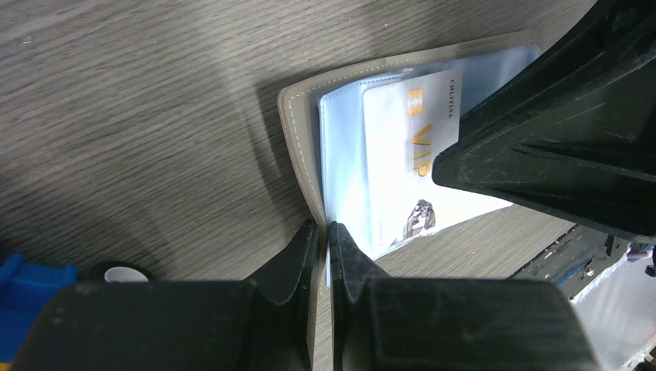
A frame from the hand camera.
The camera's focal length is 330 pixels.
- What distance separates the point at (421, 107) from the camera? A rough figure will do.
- 16 centimeters
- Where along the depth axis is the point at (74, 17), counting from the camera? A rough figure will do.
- 9 centimeters
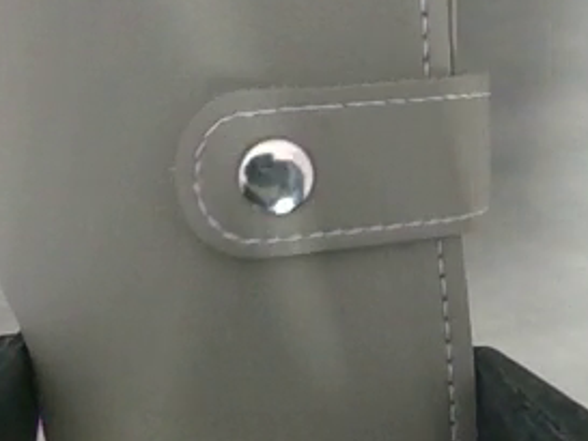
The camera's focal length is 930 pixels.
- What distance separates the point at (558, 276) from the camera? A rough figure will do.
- 17 centimeters
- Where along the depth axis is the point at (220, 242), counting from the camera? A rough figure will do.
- 12 centimeters
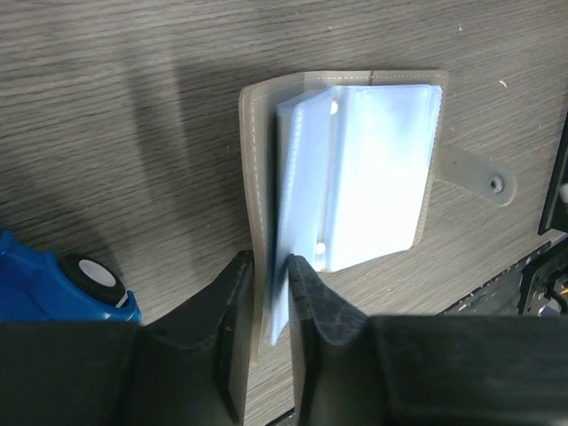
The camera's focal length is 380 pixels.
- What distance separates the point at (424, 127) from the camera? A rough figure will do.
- 20 centimeters
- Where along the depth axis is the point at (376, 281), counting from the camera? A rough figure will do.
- 25 centimeters
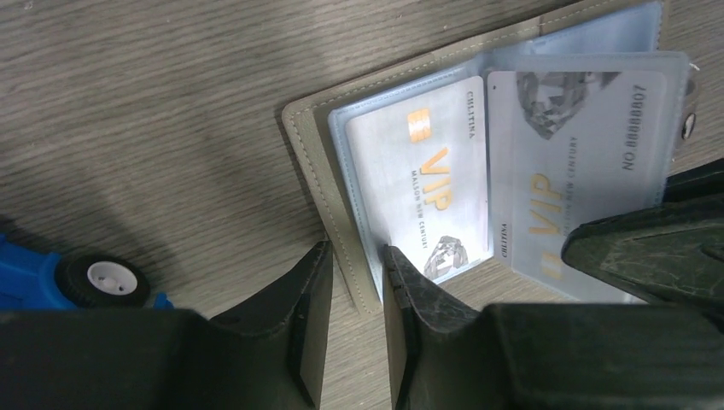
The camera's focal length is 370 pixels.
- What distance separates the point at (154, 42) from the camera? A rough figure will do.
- 11 centimeters
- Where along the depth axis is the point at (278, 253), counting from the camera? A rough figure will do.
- 15 centimeters
